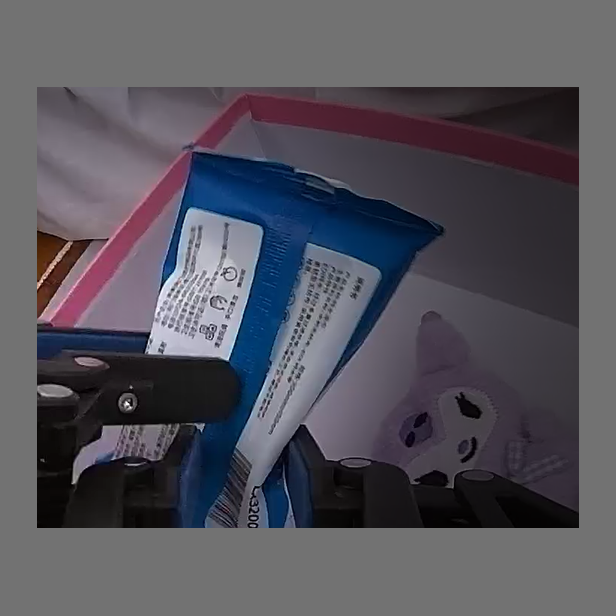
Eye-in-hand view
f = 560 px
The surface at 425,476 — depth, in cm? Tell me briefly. Around 20.3cm.
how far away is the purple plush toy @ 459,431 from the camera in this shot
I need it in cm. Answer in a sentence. It's roughly 20.6cm from the lens.
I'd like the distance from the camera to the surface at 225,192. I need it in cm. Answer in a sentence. That's 14.7cm.
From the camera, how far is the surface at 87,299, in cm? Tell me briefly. 20.4cm.
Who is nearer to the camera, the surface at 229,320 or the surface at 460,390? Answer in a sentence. The surface at 229,320 is closer to the camera.
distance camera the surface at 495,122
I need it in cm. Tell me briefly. About 26.7cm.
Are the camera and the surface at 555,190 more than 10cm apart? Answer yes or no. Yes
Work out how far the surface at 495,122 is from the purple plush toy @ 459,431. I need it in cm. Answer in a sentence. The distance is about 15.9cm.
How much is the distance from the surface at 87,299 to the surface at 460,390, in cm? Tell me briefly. Straight line: 15.2cm.
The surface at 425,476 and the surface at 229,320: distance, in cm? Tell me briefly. Close to 10.7cm.
